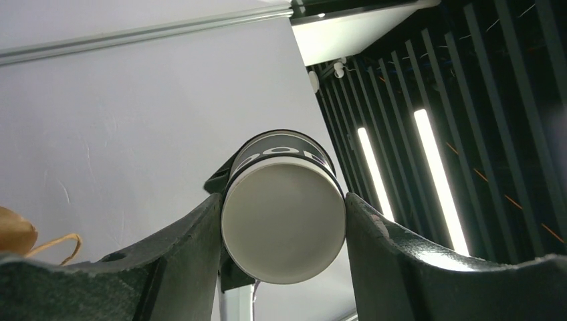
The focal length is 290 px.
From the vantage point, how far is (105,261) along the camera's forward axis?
0.068 metres

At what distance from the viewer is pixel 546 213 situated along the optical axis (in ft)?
7.571

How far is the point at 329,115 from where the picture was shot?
3.988 metres

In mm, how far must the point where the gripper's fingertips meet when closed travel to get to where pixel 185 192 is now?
739

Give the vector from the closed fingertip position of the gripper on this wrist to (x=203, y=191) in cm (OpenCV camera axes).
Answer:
(-24.4, 6.9, 69.1)

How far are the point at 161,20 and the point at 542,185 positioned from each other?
291.4 centimetres

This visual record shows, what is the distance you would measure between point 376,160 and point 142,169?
3311mm

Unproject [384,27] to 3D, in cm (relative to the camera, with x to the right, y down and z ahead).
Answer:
(97.5, -135.9, 292.0)

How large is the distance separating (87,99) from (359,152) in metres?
3.423

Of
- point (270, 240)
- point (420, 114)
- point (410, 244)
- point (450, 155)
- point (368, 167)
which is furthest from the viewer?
point (368, 167)

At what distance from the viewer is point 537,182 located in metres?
2.321

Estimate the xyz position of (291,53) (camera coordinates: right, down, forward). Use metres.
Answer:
(0.010, -0.358, 0.954)

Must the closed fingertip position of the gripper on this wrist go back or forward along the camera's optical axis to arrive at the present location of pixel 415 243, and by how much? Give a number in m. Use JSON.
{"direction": "back", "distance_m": 0.068}

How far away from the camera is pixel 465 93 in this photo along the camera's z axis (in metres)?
2.572

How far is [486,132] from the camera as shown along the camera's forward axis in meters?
2.544

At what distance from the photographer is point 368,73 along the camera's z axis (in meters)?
3.575

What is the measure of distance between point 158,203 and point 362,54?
3.372 metres

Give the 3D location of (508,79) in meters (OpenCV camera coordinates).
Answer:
(1.800, -0.666, 2.336)

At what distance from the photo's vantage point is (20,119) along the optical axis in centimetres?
71.3

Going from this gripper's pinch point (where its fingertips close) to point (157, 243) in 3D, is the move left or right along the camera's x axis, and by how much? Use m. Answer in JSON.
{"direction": "left", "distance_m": 0.036}

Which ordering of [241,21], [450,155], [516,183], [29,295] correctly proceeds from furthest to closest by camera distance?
[450,155], [516,183], [241,21], [29,295]

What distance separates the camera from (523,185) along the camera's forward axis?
2332mm

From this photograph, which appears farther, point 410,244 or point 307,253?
point 307,253

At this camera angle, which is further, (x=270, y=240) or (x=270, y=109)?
(x=270, y=109)

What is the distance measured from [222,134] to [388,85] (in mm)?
2957

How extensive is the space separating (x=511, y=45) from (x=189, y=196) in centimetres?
253.8

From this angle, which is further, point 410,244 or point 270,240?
point 270,240
